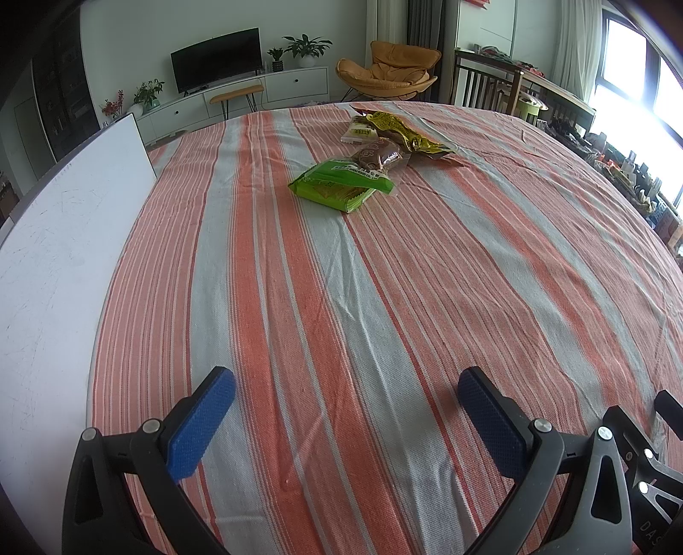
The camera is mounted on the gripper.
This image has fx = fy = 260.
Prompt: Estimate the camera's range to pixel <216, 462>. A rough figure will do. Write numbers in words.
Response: Nine centimetres.

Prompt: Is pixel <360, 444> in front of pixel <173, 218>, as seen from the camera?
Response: Yes.

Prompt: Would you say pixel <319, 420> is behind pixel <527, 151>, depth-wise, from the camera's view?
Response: No.

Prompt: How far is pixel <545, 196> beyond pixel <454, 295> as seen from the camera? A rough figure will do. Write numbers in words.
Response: Seven centimetres.

